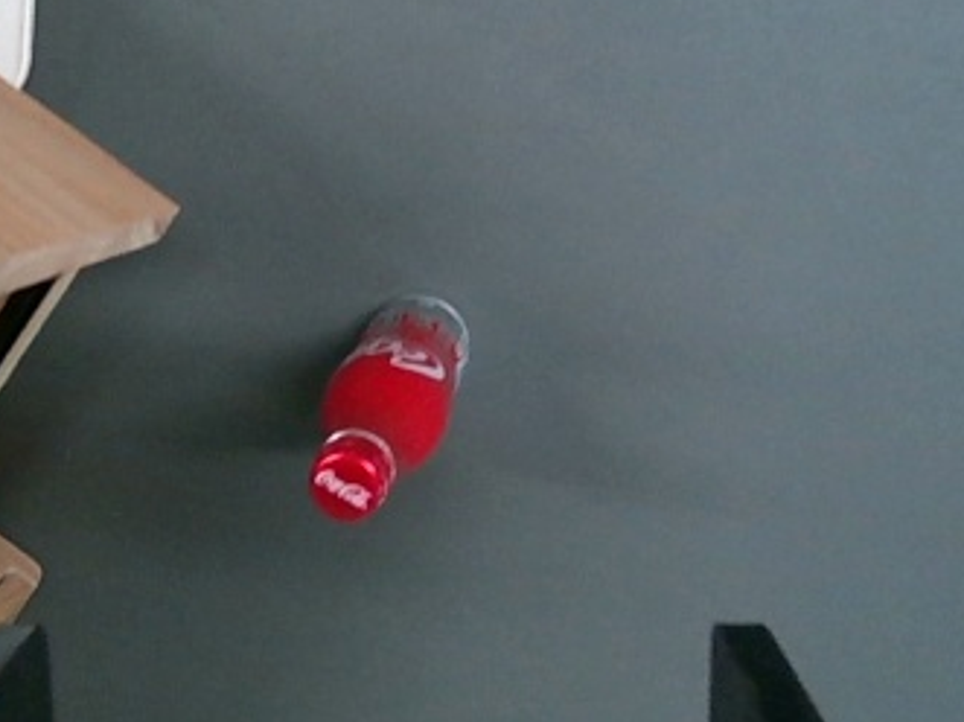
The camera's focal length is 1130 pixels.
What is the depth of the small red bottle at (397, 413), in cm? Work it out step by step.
Physical size ≈ 4.9 cm
Edges: (334, 382), (440, 435)
Size in pixels = sqrt((440 - 334)^2 + (435 - 382)^2) = 119 px
Distance = focal length * physical size / size in pixels = 1130 * 4.9 / 119 = 46.5 cm
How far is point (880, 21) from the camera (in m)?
0.526
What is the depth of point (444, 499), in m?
0.593
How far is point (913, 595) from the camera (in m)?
0.580
